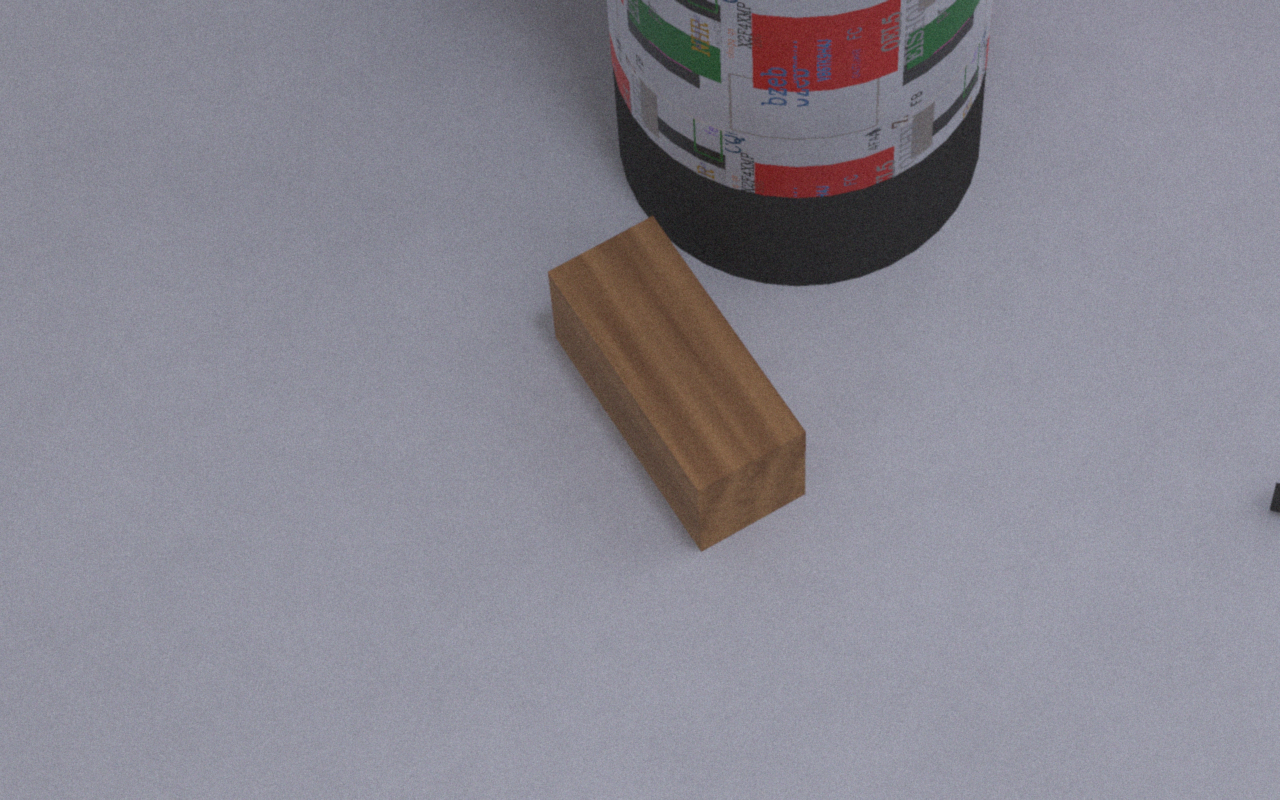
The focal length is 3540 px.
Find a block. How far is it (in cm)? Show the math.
Position in the image: (678, 383)
Opposite edges: (589, 249), (768, 514)
Apparent span = sqrt((768 - 589)^2 + (514 - 249)^2) = 320 px
Physical span ≈ 7.3 cm
Depth = focal length * physical span / apparent span = 3540 * 7.3 / 320 = 80.8 cm
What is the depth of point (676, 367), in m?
0.795
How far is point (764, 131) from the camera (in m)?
0.781
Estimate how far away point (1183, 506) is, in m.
0.808
